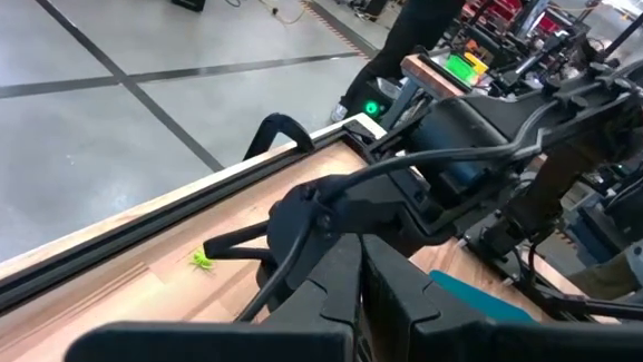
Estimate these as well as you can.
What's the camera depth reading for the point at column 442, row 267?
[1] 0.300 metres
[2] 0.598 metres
2
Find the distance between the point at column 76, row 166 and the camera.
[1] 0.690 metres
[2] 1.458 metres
2
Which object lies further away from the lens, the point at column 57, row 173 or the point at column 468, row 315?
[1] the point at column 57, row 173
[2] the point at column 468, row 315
1
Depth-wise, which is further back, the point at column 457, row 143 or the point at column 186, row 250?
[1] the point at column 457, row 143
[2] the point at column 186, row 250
2
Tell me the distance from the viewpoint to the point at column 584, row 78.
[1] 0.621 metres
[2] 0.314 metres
2
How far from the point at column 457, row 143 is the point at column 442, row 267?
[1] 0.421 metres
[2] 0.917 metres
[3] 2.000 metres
1
